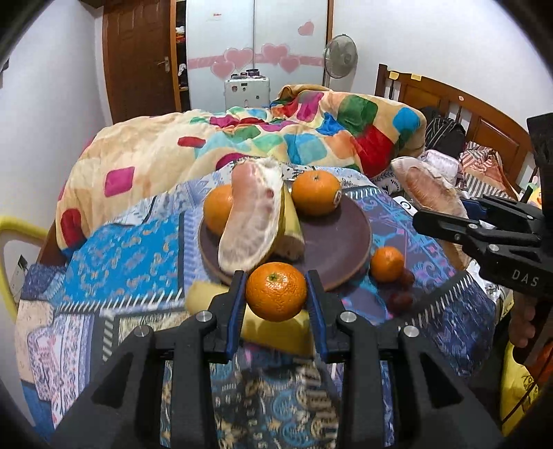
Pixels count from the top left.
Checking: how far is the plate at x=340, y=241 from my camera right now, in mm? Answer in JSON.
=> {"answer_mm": 233}
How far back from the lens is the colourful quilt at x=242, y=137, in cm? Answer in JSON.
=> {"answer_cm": 60.9}
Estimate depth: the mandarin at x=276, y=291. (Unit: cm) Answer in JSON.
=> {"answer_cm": 10.0}
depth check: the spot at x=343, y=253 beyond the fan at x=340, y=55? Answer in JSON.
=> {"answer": false}
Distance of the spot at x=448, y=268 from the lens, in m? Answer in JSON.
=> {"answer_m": 0.200}
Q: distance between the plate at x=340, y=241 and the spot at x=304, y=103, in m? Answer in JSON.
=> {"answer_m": 0.825}
